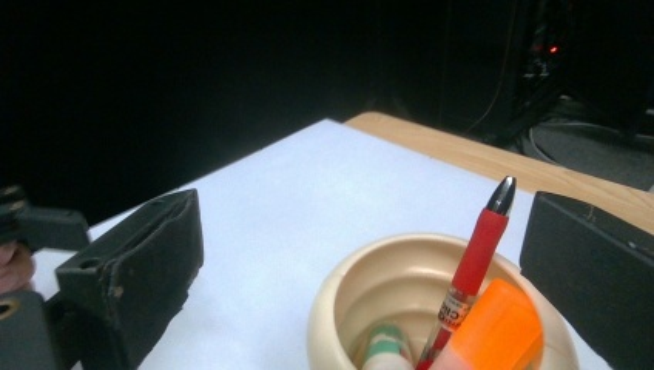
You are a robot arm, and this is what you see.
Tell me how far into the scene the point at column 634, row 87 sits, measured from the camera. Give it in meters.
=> 1.26 m from the camera.
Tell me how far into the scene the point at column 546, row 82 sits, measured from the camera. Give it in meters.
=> 1.57 m from the camera.
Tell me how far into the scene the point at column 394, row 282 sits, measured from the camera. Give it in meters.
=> 0.17 m from the camera.
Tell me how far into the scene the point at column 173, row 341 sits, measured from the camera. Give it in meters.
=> 0.25 m from the camera.
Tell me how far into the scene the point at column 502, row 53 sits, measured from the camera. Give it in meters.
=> 1.24 m from the camera.
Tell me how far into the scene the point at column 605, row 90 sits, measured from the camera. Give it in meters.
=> 1.41 m from the camera.
